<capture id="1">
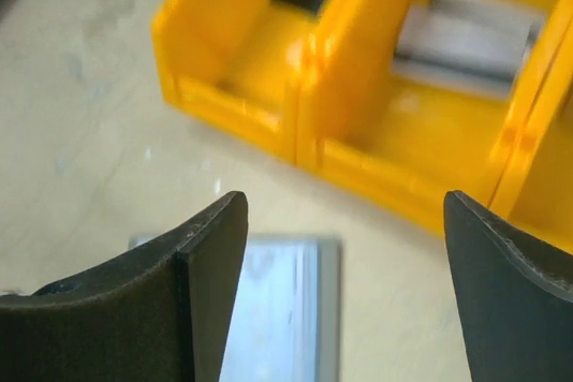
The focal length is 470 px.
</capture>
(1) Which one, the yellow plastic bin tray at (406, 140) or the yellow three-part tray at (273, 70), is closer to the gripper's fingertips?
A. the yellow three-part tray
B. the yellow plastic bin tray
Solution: B. the yellow plastic bin tray
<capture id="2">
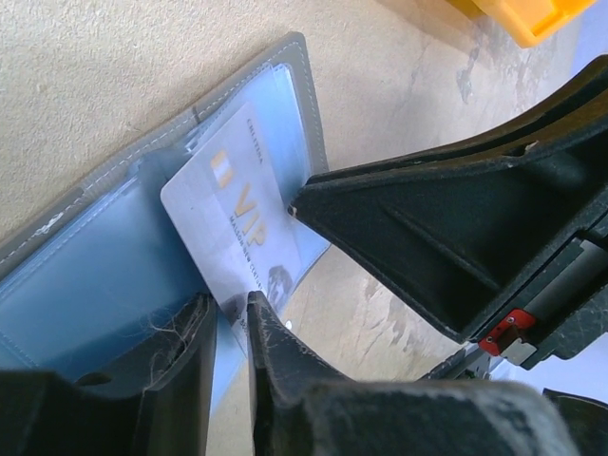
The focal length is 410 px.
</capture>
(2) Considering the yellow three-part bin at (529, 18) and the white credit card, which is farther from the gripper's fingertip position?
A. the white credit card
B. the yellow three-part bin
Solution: B. the yellow three-part bin
